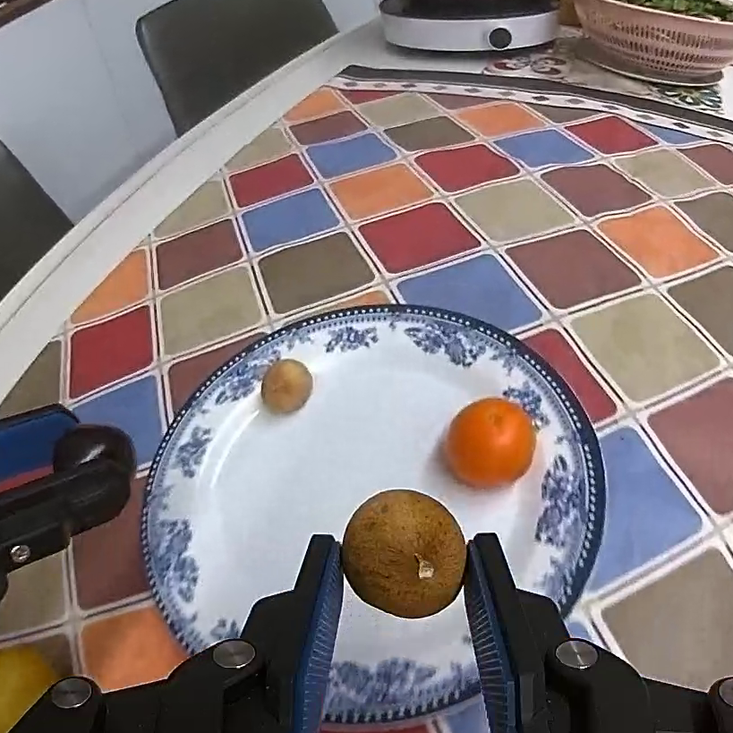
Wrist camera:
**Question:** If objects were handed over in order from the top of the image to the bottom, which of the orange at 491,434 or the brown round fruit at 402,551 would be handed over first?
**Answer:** the orange

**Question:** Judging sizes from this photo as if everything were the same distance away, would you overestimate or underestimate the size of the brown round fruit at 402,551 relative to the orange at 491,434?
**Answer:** overestimate

